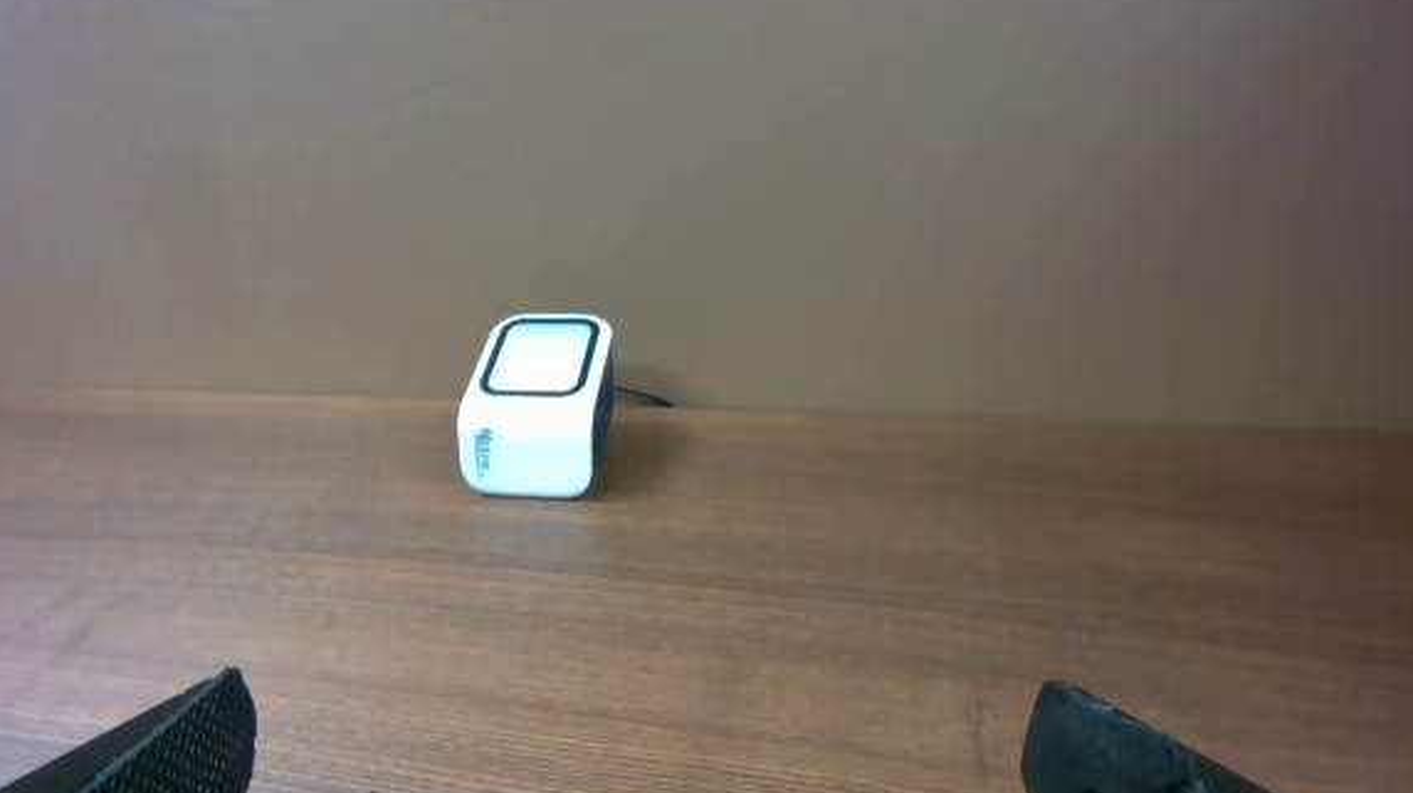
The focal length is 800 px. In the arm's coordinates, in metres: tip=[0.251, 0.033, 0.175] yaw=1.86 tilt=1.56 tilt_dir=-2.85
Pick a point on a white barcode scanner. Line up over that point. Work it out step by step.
White barcode scanner: pixel (539, 391)
Going straight down, the gripper lands: below the image
Offset right in the image ≈ -0.073 m
Offset up in the image ≈ 0.411 m
Image right, in the arm's axes = (cos(yaw), sin(yaw)) = (cos(1.86), sin(1.86)) = (-0.285, 0.958)
Image up, in the arm's axes = (-sin(yaw), cos(yaw)) = (-0.958, -0.285)
Move = offset right × image right + offset up × image up = -0.073 × (-0.285, 0.958) + 0.411 × (-0.958, -0.285) = (-0.373, -0.187) m
Goal = tip + move = (0.251, 0.033) + (-0.373, -0.187) = (-0.122, -0.154) m
Distance to move = √((-0.373)² + (-0.187)²) = 0.417 m
Lined up before moving (within 0.02 m)? 0.417 ≥ 0.02, so no
